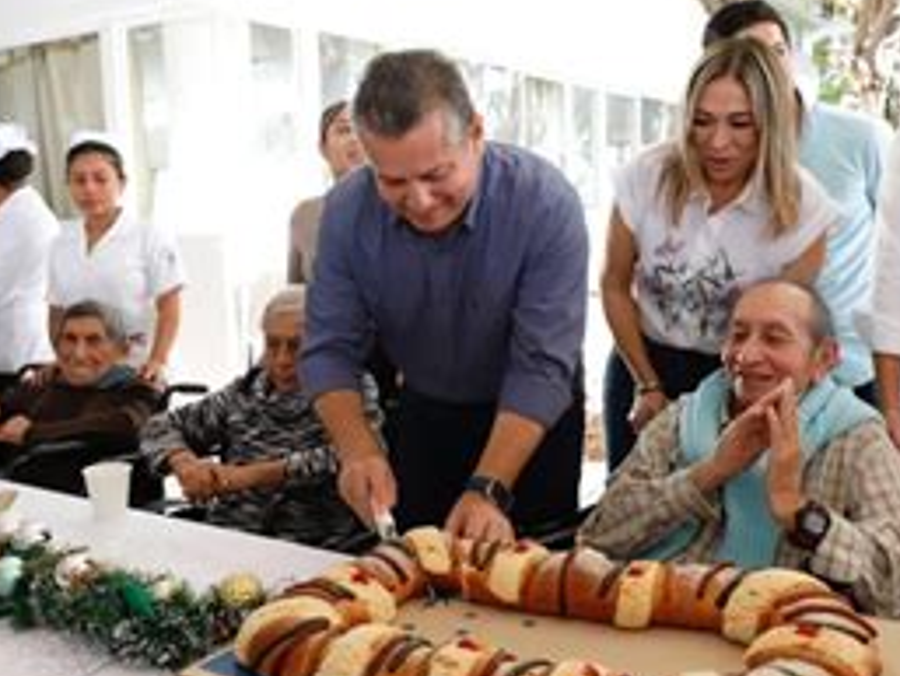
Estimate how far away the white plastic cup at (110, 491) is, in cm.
164.8
